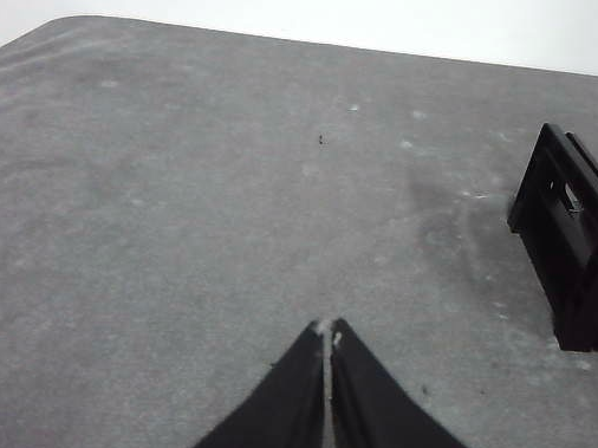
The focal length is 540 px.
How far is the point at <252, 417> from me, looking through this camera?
0.083 meters
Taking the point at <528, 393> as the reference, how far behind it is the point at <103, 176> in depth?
0.134 meters
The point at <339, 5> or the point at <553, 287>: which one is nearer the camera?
The point at <553, 287>
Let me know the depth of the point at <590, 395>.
0.262 meters
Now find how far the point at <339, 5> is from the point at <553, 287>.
0.491 meters
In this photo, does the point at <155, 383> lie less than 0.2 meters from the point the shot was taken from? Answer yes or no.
No
